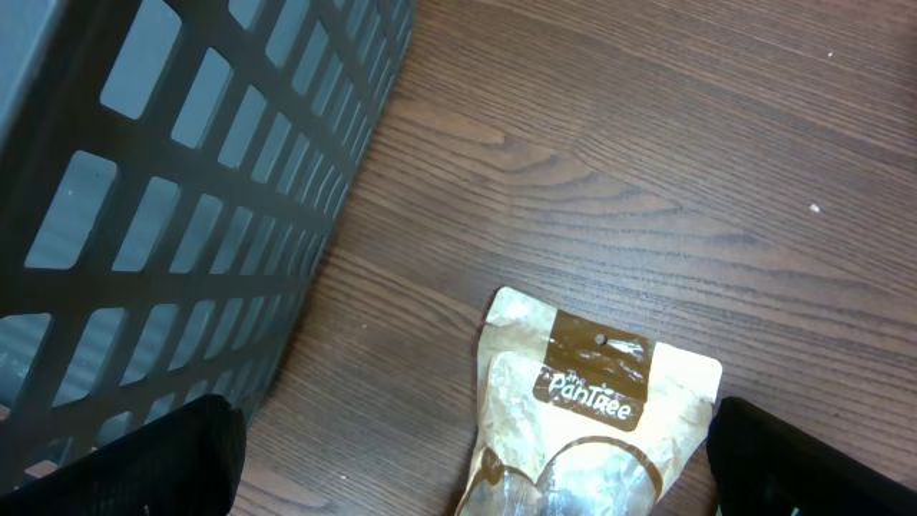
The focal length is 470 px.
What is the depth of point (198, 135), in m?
0.129
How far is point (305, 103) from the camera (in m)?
0.188
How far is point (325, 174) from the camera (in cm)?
24.5
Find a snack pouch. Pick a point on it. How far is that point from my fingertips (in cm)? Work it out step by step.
Where the fingertips would meet: pixel (456, 424), depth ≈ 9.5 cm
Snack pouch: pixel (596, 396), depth ≈ 30.0 cm
Ahead = object depth − fingertip depth = 30.0 − 9.5 = 20.5 cm
Right of the fingertips ≈ 8.9 cm
Down from the fingertips ≈ 5.5 cm
Total distance = √(ahead² + right² + down²) = √(20.5² + 8.9² + 5.5²) = 23.0 cm
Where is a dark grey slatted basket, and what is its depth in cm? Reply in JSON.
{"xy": [192, 106], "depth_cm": 12.3}
